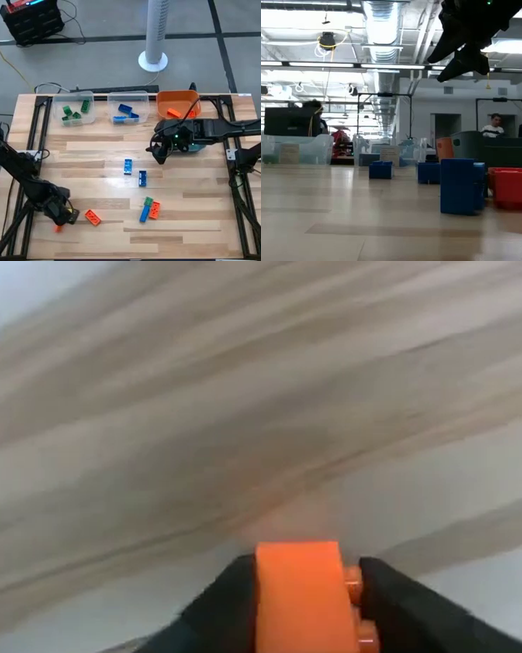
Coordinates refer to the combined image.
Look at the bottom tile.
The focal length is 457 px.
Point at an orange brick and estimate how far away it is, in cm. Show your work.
Location: (306, 638)
Edges: (256, 646), (377, 646)
Size in the image = 377 - 256 = 121 px
Physical size: about 2.2 cm
Distance = focal length * physical size / size in the image = 457 * 2.2 / 121 = 8.3 cm
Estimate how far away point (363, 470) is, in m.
0.101
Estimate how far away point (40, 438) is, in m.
0.087
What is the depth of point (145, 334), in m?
0.078
